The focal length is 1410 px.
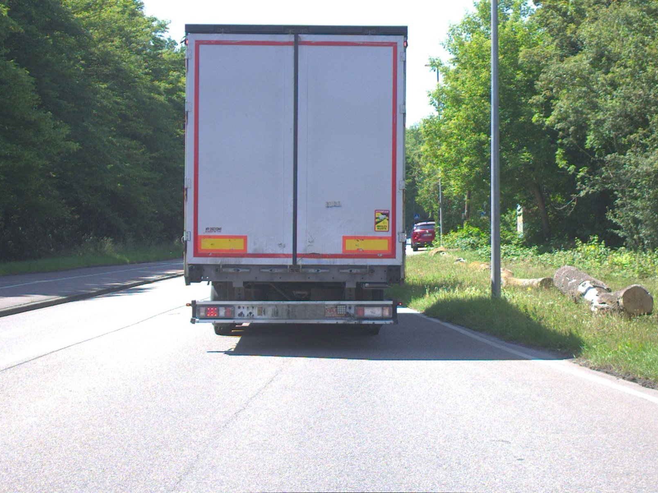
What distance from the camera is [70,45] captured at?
58691 millimetres

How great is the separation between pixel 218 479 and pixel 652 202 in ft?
120

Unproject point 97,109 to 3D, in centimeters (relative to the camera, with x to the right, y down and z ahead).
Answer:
(-953, -562, 5818)

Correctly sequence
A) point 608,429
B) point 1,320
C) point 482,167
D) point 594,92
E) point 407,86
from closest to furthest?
point 608,429 → point 407,86 → point 1,320 → point 594,92 → point 482,167

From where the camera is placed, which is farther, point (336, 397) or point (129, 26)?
point (129, 26)

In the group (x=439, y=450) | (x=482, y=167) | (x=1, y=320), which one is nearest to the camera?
(x=439, y=450)

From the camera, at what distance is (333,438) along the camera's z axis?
393 inches

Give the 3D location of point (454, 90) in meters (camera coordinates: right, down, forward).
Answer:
(4.73, -5.84, 53.18)

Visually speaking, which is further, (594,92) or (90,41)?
(90,41)

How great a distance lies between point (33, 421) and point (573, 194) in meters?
42.9

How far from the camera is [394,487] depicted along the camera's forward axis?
807 centimetres

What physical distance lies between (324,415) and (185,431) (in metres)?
1.33

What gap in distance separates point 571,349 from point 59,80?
3818 cm

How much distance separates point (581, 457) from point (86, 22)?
49.9 metres

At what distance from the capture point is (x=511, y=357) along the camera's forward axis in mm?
16073

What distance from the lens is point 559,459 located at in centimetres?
901

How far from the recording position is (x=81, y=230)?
214 feet

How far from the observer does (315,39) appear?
15662 mm

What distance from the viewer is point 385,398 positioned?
40.2 ft

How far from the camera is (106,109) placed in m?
58.2

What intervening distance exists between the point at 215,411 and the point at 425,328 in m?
9.16

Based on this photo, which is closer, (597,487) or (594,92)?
(597,487)

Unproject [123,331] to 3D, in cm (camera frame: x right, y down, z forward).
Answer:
(-285, 117, 1964)
